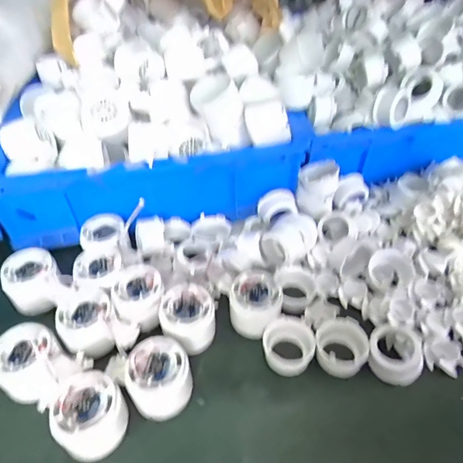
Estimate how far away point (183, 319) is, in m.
0.394
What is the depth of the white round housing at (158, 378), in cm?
36.2
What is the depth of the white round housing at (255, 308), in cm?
42.8
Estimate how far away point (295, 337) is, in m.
0.392
